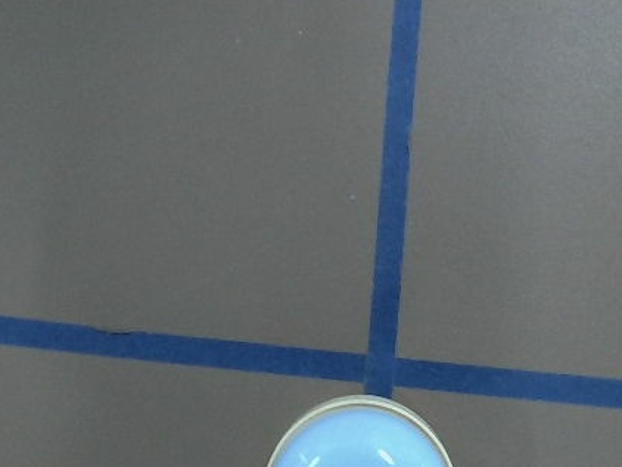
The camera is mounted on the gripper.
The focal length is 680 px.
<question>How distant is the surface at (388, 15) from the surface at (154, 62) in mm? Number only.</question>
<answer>87</answer>
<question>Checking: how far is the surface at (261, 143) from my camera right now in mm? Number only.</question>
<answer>247</answer>
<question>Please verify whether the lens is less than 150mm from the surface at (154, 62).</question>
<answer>no</answer>
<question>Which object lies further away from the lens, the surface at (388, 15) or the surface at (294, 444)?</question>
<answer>surface at (388, 15)</answer>
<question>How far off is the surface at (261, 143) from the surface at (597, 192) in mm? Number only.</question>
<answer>120</answer>
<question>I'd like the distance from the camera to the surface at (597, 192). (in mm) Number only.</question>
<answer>232</answer>
